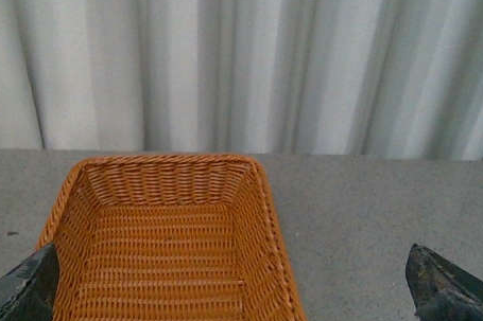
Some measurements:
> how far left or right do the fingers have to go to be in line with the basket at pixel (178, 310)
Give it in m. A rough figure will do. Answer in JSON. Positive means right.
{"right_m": -0.02}
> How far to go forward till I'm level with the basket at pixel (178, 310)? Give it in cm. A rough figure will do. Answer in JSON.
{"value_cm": 21}
